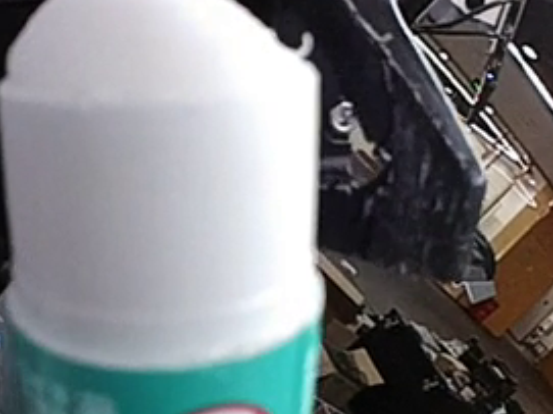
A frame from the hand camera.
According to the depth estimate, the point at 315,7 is 107 millimeters from the camera.
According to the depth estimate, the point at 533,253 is 5179 millimeters from the camera.
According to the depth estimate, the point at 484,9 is 765 millimeters from the camera.
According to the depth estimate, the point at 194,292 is 41 millimeters from the camera.
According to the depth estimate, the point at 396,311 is 4211 millimeters from the camera.
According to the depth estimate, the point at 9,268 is 507 millimeters from the camera.
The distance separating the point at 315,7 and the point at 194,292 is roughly 76 millimeters.
